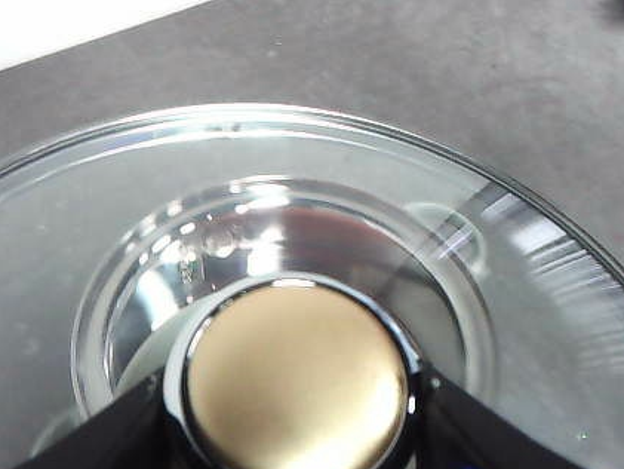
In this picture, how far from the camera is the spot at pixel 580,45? Approximately 84.5 centimetres
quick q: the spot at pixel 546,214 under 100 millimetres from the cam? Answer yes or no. No
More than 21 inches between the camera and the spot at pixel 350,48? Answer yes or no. Yes
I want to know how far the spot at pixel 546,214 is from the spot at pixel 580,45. Approximately 71.0 centimetres
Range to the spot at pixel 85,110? Approximately 71.5 centimetres
